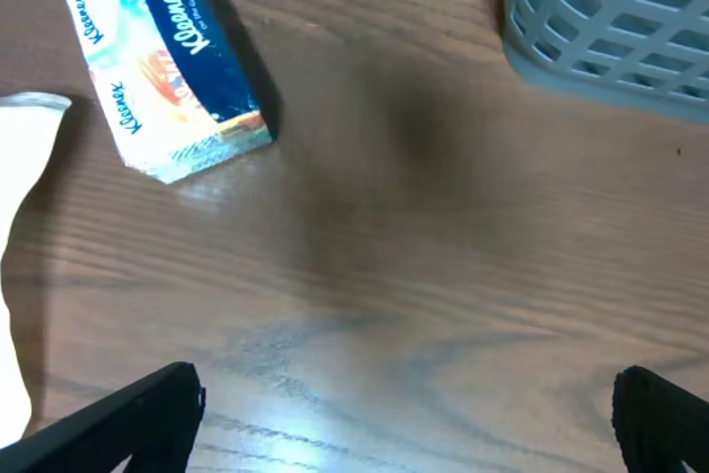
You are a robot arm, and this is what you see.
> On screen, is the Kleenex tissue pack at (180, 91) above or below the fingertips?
The Kleenex tissue pack at (180, 91) appears above the fingertips in the image.
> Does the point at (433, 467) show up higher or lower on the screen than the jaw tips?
The point at (433, 467) is lower in the picture.
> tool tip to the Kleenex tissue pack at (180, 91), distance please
The separation between the fingertips and the Kleenex tissue pack at (180, 91) measures 8.1 in.
